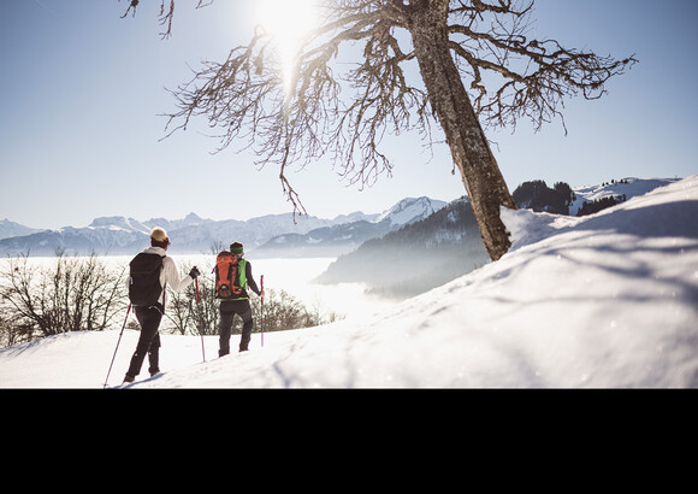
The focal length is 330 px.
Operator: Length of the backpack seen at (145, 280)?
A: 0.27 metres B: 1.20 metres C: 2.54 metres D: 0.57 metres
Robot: D: 0.57 metres
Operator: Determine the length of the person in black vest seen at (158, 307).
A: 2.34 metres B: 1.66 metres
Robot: B: 1.66 metres
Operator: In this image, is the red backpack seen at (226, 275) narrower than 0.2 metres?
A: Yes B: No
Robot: B: No
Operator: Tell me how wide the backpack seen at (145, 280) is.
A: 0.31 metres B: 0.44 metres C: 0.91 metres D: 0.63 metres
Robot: A: 0.31 metres
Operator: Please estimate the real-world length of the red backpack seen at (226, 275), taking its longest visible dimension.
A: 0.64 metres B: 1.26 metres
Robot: A: 0.64 metres
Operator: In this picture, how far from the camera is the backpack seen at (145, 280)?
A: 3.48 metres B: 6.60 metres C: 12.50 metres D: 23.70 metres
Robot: A: 3.48 metres
